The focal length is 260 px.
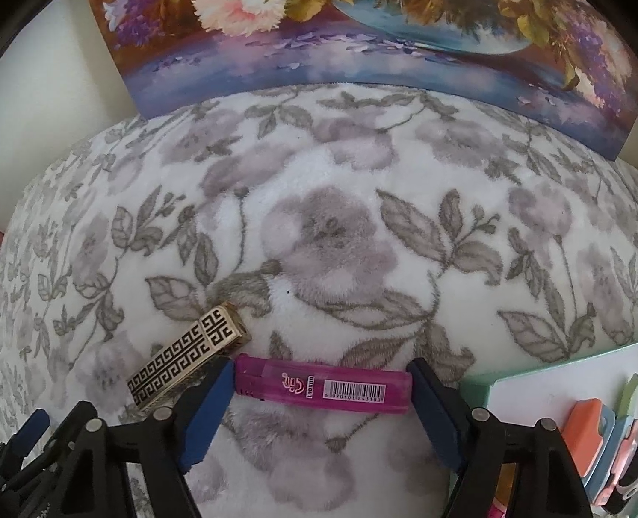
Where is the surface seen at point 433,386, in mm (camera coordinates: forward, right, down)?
(84, 44, 47)

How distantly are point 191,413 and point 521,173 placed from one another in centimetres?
24.2

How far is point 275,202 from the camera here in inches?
6.06

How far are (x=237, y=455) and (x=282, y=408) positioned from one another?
39 mm

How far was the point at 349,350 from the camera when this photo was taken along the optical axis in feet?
0.387

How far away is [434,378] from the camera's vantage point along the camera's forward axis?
0.089 m

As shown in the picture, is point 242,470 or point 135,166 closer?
point 242,470

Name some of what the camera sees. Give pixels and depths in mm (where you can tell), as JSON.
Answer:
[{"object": "flower painting", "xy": [356, 44]}, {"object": "mint green tray", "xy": [570, 373]}, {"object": "pink translucent lighter", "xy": [322, 388], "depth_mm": 103}, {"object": "floral blanket", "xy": [331, 245], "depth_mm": 139}]

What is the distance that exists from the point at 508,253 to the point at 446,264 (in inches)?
1.78

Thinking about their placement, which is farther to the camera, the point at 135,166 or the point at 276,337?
the point at 135,166

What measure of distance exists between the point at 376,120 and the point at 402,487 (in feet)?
0.765

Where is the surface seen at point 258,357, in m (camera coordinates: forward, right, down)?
(0.121, -0.030, 0.048)

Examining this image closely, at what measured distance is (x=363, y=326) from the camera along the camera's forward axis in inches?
4.79

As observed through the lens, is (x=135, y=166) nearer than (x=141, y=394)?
No

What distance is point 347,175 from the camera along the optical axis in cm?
15.6

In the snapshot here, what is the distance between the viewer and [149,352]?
0.125m

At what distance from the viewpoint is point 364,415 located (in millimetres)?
105

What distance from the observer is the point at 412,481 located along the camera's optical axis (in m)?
0.088
